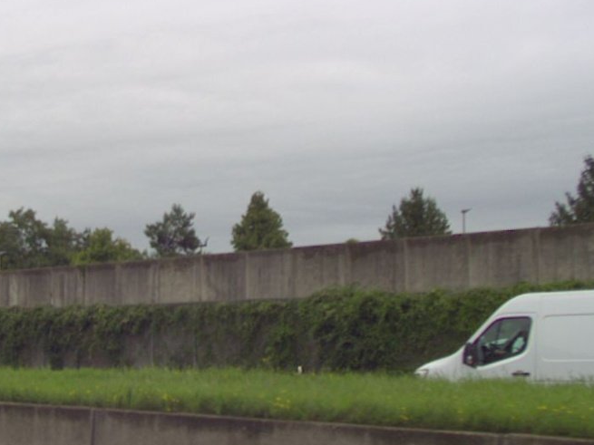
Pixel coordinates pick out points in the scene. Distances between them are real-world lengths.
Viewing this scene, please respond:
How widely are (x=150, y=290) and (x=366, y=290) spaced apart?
11325mm

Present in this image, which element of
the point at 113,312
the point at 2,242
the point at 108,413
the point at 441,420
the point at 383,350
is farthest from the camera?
the point at 2,242

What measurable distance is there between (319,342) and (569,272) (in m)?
9.46

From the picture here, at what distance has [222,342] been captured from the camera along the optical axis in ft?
135

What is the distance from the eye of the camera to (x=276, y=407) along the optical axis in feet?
23.3

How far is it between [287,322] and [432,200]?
1871cm

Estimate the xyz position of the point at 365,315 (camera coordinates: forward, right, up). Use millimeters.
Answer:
(37594, 2624, -3656)

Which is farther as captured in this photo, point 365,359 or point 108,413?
point 365,359

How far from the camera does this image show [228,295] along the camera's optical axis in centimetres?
4217

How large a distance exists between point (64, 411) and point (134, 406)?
68cm

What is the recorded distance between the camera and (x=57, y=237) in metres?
74.2

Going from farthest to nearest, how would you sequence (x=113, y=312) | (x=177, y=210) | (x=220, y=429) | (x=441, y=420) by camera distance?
(x=177, y=210), (x=113, y=312), (x=220, y=429), (x=441, y=420)

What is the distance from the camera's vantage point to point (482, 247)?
36.9 meters

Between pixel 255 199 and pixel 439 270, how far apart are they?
36.9 ft

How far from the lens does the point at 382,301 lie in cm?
3740

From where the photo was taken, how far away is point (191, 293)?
43.2 metres

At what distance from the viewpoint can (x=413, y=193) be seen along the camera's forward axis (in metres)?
56.1

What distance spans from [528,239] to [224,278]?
43.7ft

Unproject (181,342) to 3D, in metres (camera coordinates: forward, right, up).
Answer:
(42.82, -5.43, -5.50)

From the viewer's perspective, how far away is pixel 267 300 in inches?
1619

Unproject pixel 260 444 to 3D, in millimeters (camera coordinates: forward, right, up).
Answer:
(6924, -269, -1645)

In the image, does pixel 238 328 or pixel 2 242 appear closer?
pixel 238 328

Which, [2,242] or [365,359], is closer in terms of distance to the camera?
[365,359]
